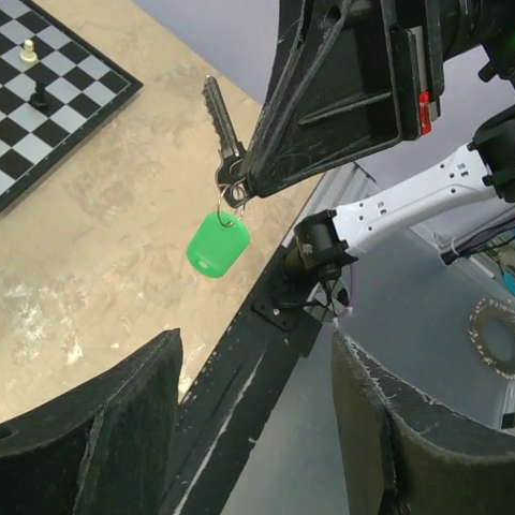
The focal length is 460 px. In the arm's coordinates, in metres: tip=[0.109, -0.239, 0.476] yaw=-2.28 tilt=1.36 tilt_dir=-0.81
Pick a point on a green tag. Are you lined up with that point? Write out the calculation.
Green tag: at (227, 233)
Spot straight below the gripper: (94, 458)
Gap right in the image: about -0.002 m
Gap up in the image: about 0.054 m
Image right, in the arm's axes = (cos(yaw), sin(yaw)) = (cos(-2.28), sin(-2.28)) = (-0.651, -0.759)
Image up, in the arm's axes = (-sin(yaw), cos(yaw)) = (0.759, -0.651)
Move = gap right * image right + gap up * image up = -0.002 * (-0.651, -0.759) + 0.054 * (0.759, -0.651) = (0.042, -0.034) m
New position = tip + move = (0.109, -0.239) + (0.042, -0.034) = (0.151, -0.273) m
Distance to move = sqrt(0.042^2 + (-0.034)^2) = 0.054 m
Lined up (within 0.02 m)? 0.054 >= 0.02, so no
